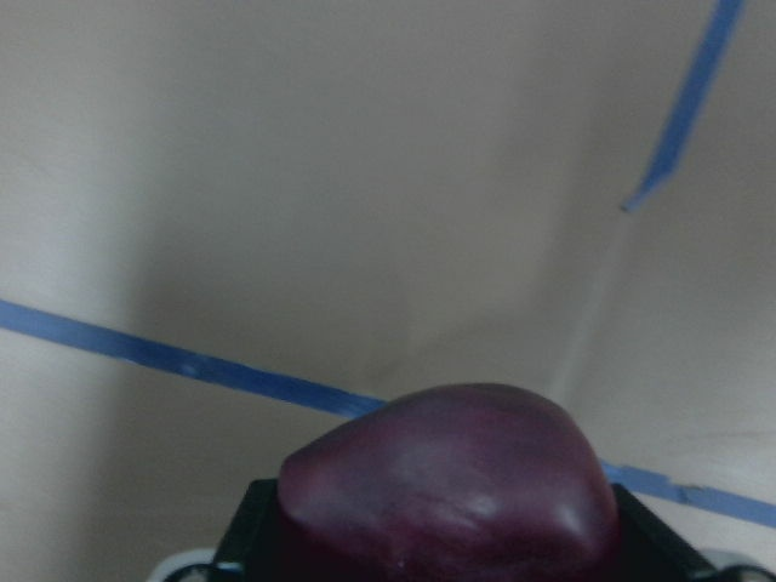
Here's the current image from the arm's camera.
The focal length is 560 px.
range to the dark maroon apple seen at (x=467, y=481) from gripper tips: 0.03 m
